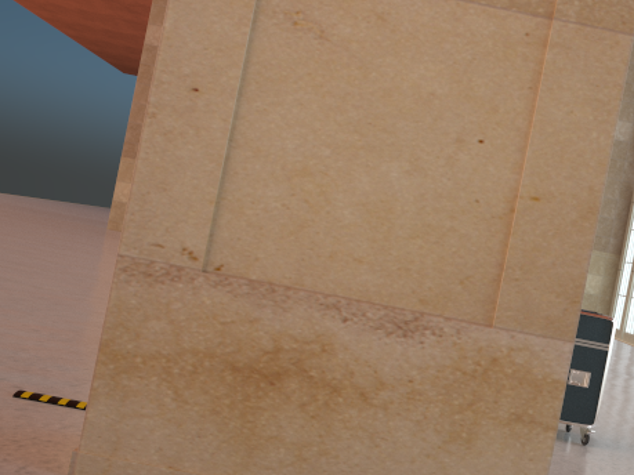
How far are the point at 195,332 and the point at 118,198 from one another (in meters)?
55.4

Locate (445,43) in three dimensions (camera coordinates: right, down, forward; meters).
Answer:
(0.84, -1.27, 7.99)

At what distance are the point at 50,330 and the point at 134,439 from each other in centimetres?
795

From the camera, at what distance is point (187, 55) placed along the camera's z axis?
805cm

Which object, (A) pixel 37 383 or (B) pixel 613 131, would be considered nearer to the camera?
(B) pixel 613 131

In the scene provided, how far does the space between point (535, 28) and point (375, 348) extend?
2.36 m

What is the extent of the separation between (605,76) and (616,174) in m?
55.0

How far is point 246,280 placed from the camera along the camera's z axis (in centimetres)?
802

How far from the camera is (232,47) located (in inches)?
316

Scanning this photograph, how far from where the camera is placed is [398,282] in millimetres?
7993

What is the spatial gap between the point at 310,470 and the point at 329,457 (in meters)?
0.15

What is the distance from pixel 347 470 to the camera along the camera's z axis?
7.97m

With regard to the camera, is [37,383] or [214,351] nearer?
[214,351]

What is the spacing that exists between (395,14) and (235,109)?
1217mm

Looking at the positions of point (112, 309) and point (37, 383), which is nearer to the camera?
point (112, 309)

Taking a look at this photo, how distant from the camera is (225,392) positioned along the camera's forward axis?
803cm

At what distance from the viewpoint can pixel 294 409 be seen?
26.2 ft

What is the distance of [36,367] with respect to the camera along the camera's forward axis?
12.4 m

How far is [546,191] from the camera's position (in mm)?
7915

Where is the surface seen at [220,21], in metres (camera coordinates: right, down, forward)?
(-0.62, -1.40, 8.04)

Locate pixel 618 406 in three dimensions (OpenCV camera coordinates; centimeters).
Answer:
(489, 276, 1952)
